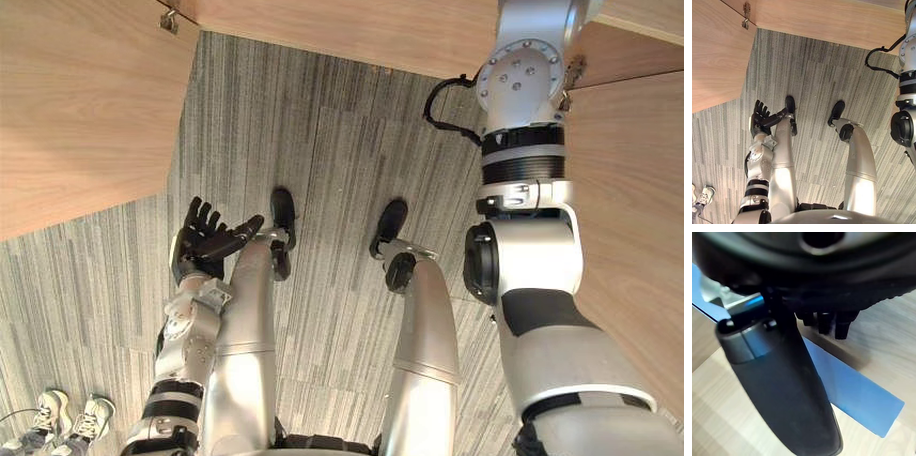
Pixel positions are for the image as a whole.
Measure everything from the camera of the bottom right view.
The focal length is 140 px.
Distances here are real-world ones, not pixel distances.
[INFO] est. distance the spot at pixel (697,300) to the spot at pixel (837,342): 153 millimeters
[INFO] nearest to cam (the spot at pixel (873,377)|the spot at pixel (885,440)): the spot at pixel (873,377)
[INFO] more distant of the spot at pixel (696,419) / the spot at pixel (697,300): the spot at pixel (696,419)
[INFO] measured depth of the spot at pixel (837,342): 160 millimeters
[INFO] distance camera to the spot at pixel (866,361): 162 millimeters
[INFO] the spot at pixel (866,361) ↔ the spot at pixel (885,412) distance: 60 millimeters
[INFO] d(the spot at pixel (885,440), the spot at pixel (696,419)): 398 millimeters
